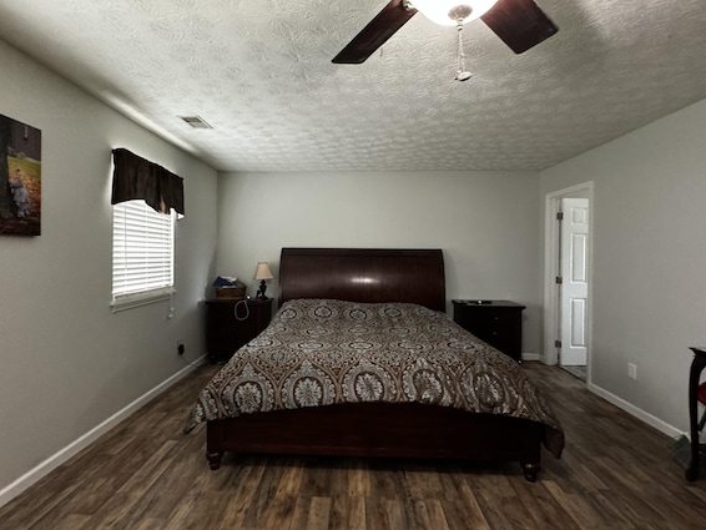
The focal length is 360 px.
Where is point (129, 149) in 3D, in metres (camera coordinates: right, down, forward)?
(-1.82, -0.94, 2.85)

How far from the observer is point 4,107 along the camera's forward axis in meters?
1.77

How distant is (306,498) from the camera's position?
1978mm

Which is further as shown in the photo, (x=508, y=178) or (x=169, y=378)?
(x=508, y=178)

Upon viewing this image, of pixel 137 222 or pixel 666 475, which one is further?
pixel 137 222

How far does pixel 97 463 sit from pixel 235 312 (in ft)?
6.66

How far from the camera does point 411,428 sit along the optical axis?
2242mm

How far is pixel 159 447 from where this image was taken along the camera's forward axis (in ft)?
8.00

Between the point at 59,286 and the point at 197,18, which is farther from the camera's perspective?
the point at 59,286

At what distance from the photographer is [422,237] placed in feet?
14.9

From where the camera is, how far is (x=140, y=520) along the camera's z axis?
1.77 meters

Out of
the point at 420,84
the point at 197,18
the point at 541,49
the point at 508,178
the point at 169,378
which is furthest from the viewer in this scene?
the point at 508,178

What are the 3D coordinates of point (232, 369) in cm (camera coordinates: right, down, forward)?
(-75, 65, 224)

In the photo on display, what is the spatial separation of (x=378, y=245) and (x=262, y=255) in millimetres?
1475

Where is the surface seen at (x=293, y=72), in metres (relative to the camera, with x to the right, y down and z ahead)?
(-0.35, -1.11, 2.07)

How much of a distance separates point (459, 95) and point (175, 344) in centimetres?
337

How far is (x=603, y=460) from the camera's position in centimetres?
244

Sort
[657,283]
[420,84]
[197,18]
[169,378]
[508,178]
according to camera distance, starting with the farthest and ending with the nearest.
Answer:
1. [508,178]
2. [169,378]
3. [657,283]
4. [420,84]
5. [197,18]

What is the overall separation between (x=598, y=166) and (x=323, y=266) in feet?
9.72

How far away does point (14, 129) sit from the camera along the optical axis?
1.81m

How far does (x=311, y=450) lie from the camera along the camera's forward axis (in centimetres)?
224

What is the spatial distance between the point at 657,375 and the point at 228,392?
3.17m

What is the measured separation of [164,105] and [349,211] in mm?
2438
